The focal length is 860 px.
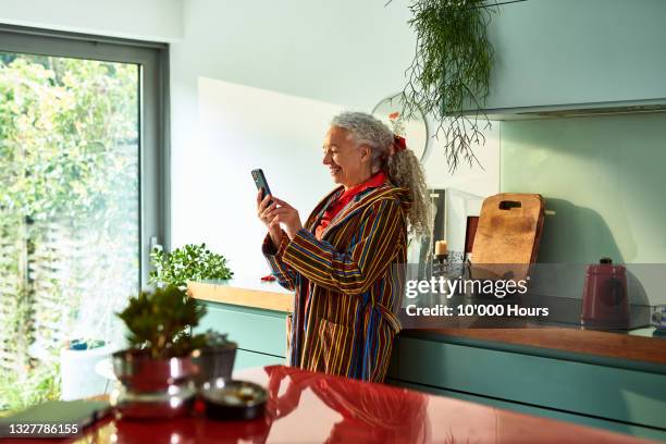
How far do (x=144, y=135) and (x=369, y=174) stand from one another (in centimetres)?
238

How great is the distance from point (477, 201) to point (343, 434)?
2.37 m

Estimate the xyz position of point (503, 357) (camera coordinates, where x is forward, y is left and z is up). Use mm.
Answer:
(2812, -558, -444)

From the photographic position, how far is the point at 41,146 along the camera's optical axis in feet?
15.1

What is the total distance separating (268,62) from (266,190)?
1727mm

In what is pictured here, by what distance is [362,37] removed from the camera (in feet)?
13.1

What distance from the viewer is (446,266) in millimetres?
3469

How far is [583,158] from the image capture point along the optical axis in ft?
10.9

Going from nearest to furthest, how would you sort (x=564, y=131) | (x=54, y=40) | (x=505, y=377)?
1. (x=505, y=377)
2. (x=564, y=131)
3. (x=54, y=40)

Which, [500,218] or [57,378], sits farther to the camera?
[57,378]

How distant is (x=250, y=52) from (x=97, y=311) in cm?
169

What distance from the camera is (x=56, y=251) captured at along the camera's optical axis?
4707mm

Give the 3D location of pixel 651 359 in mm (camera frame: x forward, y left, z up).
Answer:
(2508, -930, -402)

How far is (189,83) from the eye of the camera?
4887 mm

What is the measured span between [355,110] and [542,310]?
1.40m

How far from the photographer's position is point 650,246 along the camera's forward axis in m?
3.13

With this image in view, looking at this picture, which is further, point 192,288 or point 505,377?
point 192,288

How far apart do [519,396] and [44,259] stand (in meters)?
2.90

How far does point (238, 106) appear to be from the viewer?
4.62 meters

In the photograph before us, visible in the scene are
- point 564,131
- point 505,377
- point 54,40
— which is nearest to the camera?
point 505,377

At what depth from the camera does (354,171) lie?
3.00 m

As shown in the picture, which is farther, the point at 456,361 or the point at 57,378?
the point at 57,378

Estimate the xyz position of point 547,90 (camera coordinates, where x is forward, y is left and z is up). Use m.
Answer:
(2.96, -0.74, 0.45)
